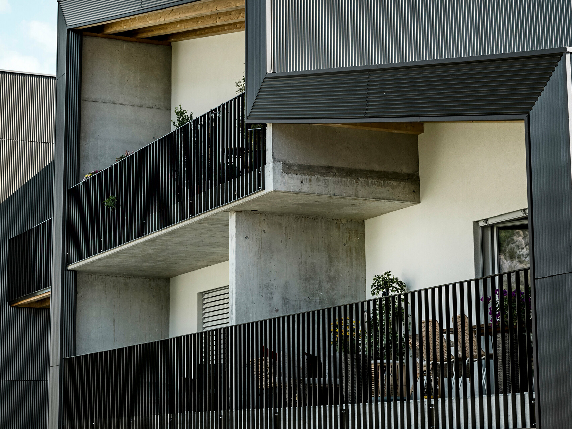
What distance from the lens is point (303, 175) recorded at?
11.6 metres

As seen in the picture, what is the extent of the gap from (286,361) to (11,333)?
1172 centimetres

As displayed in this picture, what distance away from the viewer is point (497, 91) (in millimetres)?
8381

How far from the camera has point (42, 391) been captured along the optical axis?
20.4 m

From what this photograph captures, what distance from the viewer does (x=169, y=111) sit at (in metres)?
18.0

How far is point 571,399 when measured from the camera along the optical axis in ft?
22.8

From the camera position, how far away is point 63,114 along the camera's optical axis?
1737 centimetres

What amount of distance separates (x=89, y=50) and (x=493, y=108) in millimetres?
10939

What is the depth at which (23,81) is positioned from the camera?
875 inches

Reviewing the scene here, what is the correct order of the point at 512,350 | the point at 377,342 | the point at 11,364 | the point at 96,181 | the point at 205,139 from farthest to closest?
the point at 11,364, the point at 96,181, the point at 205,139, the point at 377,342, the point at 512,350

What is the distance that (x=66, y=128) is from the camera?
17218 millimetres

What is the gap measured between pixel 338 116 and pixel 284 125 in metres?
1.55

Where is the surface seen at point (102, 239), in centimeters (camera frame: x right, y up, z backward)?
(-315, -43, -1572)

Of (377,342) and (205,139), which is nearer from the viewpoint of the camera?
(377,342)

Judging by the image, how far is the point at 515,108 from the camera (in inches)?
321

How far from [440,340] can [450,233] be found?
3777 mm

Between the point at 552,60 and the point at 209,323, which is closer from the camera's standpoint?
the point at 552,60

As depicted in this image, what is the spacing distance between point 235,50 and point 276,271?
4.97m

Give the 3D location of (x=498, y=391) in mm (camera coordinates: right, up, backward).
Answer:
(1798, -1501, -7930)

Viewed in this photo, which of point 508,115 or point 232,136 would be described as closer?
point 508,115

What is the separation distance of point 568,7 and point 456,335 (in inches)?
135

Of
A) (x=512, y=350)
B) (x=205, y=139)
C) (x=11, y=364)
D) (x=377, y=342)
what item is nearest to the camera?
(x=512, y=350)

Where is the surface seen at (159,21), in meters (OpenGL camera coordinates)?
(-2.24, 3.40, -16.19)
